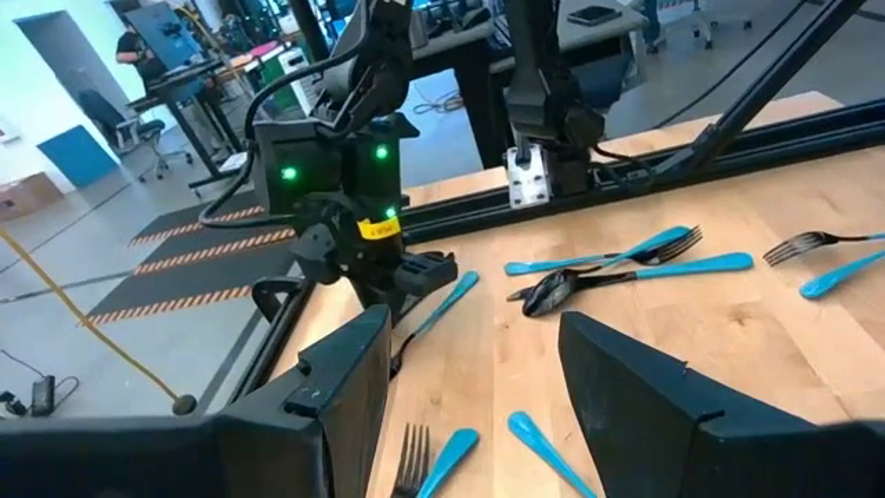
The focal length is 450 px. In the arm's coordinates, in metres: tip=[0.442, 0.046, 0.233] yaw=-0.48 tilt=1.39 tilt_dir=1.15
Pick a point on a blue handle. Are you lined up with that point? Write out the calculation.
Blue handle: pixel (520, 422)
Where the gripper would land if it went straight down: below the picture
Gap right in the picture ≈ -0.025 m
Gap up in the picture ≈ 0.150 m
Picture right, in the arm's axes = (cos(yaw), sin(yaw)) = (cos(-0.48), sin(-0.48)) = (0.887, -0.462)
Picture up, in the arm's axes = (-sin(yaw), cos(yaw)) = (0.462, 0.887)
Move = gap right × picture right + gap up × picture up = -0.025 × (0.887, -0.462) + 0.150 × (0.462, 0.887) = (0.047, 0.145) m
New position = tip + move = (0.442, 0.046) + (0.047, 0.145) = (0.489, 0.191) m
Distance to move = √(0.047² + 0.145²) = 0.152 m
Lined up (within 0.02 m)? 0.152 ≥ 0.02, so no
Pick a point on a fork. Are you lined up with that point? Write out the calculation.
Fork: pixel (806, 241)
Where the gripper would land if it went straight down: below the picture
Gap right in the picture ≈ 0.259 m
Gap up in the picture ≈ 0.267 m
Picture right, in the arm's axes = (cos(yaw), sin(yaw)) = (cos(-0.48), sin(-0.48)) = (0.887, -0.462)
Picture up, in the arm's axes = (-sin(yaw), cos(yaw)) = (0.462, 0.887)
Move = gap right × picture right + gap up × picture up = 0.259 × (0.887, -0.462) + 0.267 × (0.462, 0.887) = (0.353, 0.117) m
New position = tip + move = (0.442, 0.046) + (0.353, 0.117) = (0.795, 0.163) m
Distance to move = √(0.353² + 0.117²) = 0.372 m
Lined up (within 0.02 m)? 0.372 ≥ 0.02, so no
